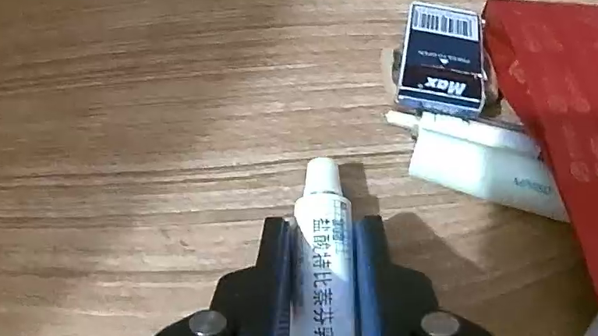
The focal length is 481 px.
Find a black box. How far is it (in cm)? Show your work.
Location: (443, 68)
Opposite edges: (402, 52), (482, 66)
Apparent size = √((482 - 402)² + (66 - 52)²) = 81 px
Real size ≈ 2.8 cm
Distance = focal length · real size / apparent size = 481 · 2.8 / 81 = 16.6 cm
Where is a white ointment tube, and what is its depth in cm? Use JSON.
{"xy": [322, 309], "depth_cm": 9.4}
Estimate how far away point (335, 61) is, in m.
0.18
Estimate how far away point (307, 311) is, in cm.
9.4
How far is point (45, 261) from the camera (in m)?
0.12
